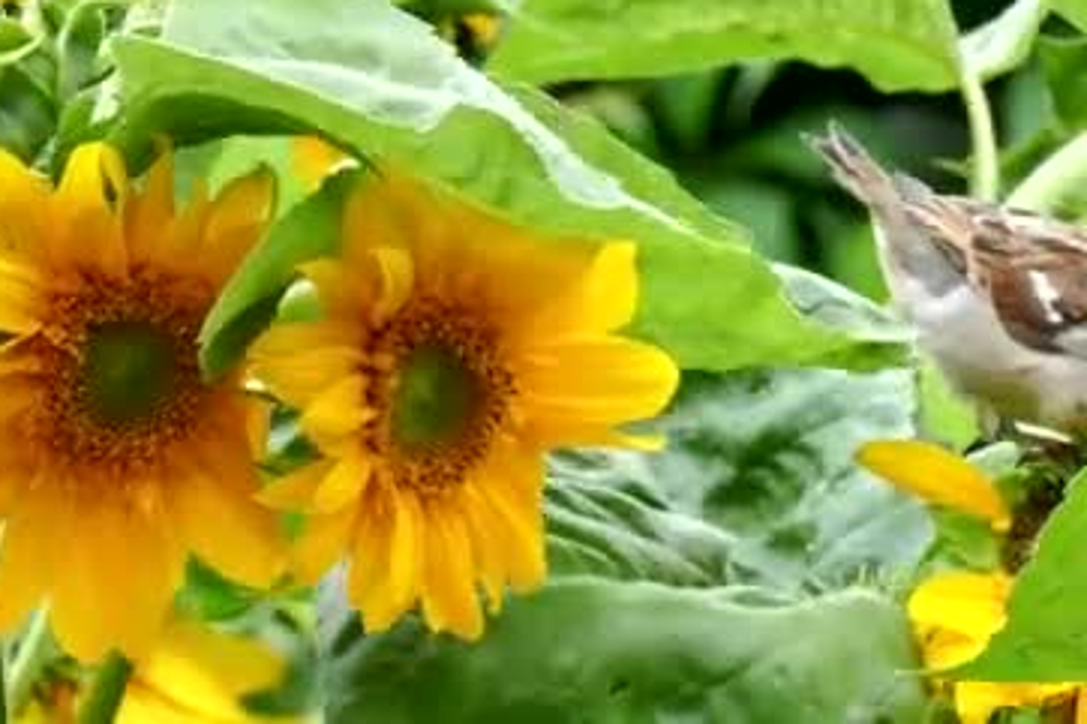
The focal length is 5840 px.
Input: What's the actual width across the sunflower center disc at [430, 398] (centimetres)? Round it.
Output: 3
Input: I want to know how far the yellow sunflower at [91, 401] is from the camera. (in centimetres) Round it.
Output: 155
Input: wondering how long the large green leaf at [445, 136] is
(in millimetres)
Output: 192
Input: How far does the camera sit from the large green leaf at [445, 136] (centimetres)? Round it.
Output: 145
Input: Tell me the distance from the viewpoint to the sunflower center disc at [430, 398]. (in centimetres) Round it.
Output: 156
